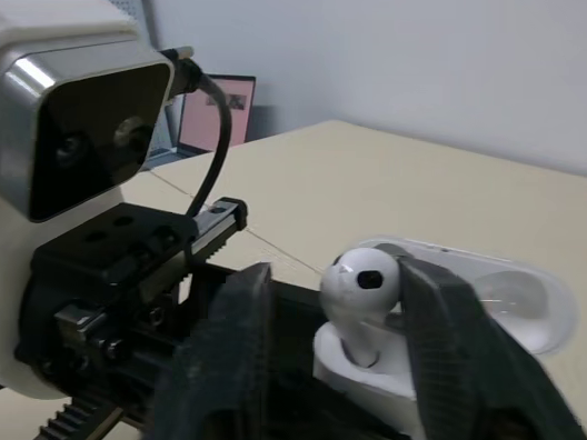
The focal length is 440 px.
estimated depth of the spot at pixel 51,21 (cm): 9.7
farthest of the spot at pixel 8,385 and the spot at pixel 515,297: spot at pixel 8,385
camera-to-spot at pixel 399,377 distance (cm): 9.8
